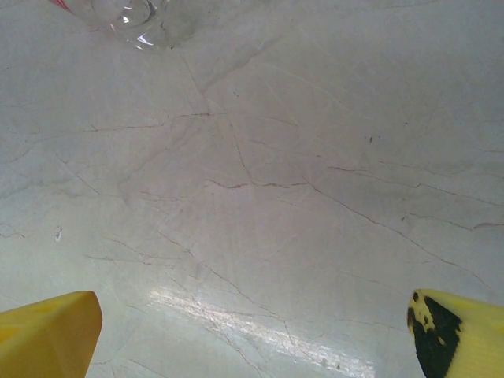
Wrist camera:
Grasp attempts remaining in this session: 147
From the fingertips, how far forward (along the gripper axis) is the spot located at column 134, row 16?

13.8 centimetres

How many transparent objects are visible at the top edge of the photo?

One

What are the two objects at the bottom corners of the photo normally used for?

Gripping and holding objects

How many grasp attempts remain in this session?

There are 147 grasp attempts remaining in this session.

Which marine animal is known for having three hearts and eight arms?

The octopus

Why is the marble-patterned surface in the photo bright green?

The marble-patterned surface is not green; it is pale grey.

